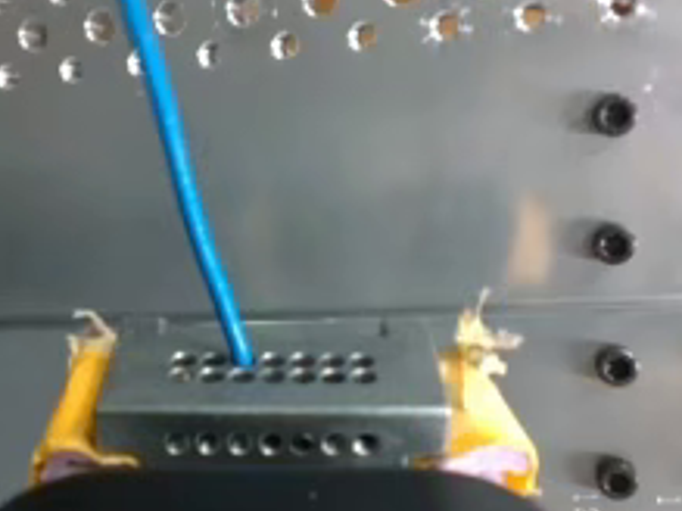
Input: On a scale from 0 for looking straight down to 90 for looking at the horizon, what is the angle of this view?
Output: 16°.
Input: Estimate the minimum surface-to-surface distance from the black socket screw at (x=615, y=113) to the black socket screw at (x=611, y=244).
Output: 0.021 m.
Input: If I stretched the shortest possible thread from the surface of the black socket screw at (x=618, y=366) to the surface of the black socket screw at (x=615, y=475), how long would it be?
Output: 0.020 m.
